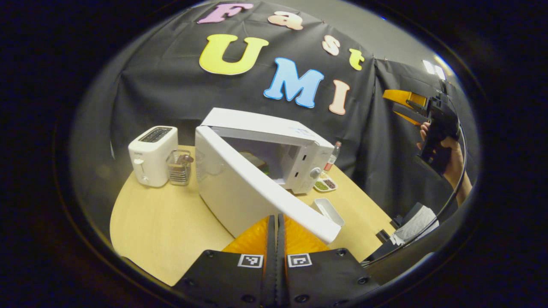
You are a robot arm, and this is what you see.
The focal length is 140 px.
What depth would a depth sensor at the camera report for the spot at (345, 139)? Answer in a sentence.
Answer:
The spot at (345, 139) sits about 41.1 inches away.
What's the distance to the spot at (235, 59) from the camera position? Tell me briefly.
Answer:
About 20.4 inches from the camera.
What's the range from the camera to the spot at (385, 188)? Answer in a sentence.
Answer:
The camera is 37.6 inches from the spot at (385, 188).
